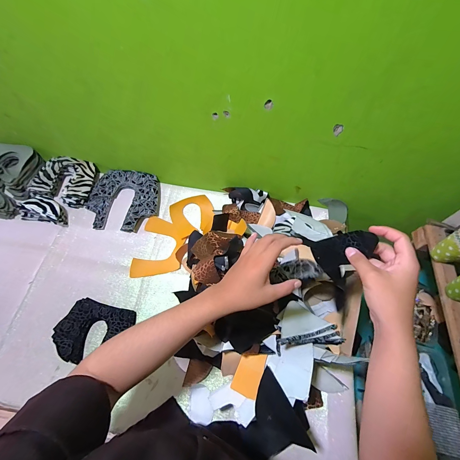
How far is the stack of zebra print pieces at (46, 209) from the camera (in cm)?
67.8
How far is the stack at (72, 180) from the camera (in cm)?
71.8
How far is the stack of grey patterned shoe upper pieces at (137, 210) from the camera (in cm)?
71.5
